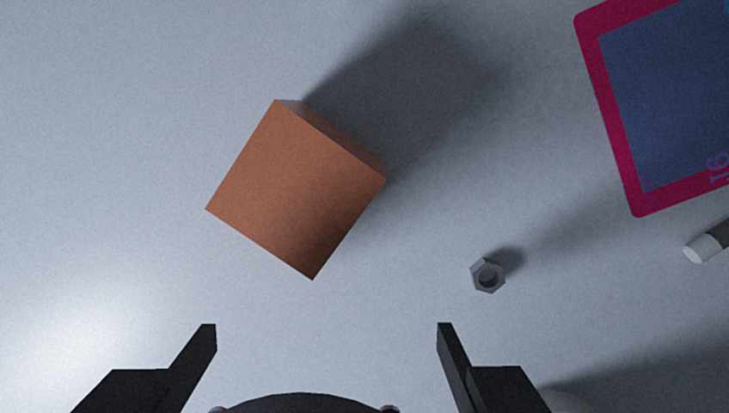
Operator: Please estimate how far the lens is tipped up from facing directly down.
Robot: 14 deg
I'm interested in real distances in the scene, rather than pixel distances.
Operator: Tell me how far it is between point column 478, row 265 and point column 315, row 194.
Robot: 82 mm
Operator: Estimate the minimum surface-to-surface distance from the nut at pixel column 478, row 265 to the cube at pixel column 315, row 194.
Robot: 56 mm
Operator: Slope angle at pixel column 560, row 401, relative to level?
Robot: 90 deg
